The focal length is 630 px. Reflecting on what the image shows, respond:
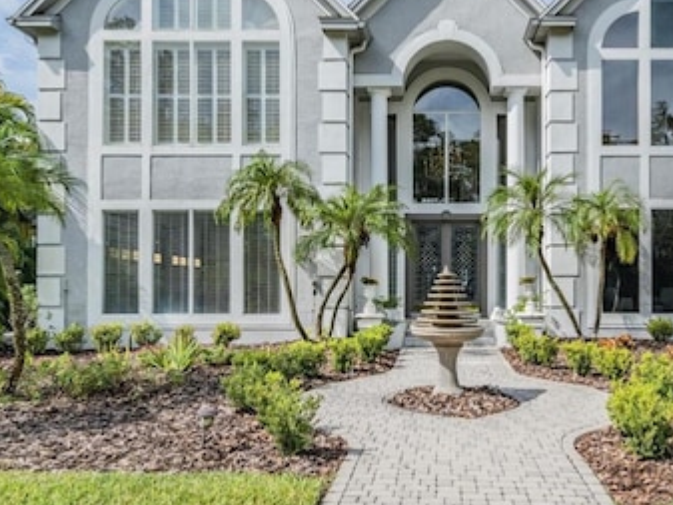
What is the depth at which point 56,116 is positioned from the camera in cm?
1557

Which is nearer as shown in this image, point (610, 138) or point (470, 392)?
point (470, 392)

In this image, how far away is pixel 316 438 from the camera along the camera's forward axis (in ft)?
24.8

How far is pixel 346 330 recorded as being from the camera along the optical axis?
15.1 metres

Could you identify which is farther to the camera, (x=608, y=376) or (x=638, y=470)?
(x=608, y=376)

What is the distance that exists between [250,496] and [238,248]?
32.1 ft

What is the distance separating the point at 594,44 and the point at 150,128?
10.4m

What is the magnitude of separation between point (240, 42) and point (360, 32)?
2.78 metres

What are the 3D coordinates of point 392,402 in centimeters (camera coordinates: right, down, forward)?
(86, 220, 935)

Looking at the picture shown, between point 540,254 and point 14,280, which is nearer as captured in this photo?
point 14,280

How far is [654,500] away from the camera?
5244 millimetres

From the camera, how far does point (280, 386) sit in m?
8.28

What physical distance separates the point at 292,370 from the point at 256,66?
7.81 metres

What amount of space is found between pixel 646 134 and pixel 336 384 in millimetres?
9124

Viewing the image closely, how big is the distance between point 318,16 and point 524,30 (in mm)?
4934

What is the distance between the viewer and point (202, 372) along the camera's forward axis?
37.0ft

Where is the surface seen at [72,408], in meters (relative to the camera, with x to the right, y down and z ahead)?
(-3.44, 2.07, 9.22)

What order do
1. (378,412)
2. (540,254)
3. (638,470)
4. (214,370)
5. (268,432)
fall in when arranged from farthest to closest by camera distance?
(540,254)
(214,370)
(378,412)
(268,432)
(638,470)

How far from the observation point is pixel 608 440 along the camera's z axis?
6.95 metres

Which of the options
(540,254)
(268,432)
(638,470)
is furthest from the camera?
(540,254)

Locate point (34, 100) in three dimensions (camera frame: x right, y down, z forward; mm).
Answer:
(-6772, -3516, 15766)

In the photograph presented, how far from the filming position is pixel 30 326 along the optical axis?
1559 centimetres

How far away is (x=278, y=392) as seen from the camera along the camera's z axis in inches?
297
